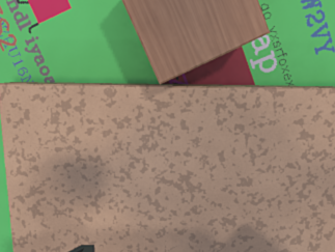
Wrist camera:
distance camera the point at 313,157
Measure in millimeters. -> Close to 171 mm.
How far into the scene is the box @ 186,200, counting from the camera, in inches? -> About 6.9 in from the camera.
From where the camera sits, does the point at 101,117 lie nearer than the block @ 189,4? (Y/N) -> N
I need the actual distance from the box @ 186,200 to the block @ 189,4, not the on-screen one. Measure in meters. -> About 0.099 m, straight-line.
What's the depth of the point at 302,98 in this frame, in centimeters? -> Around 16.6 cm.
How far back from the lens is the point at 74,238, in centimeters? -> That's 17.8 cm.
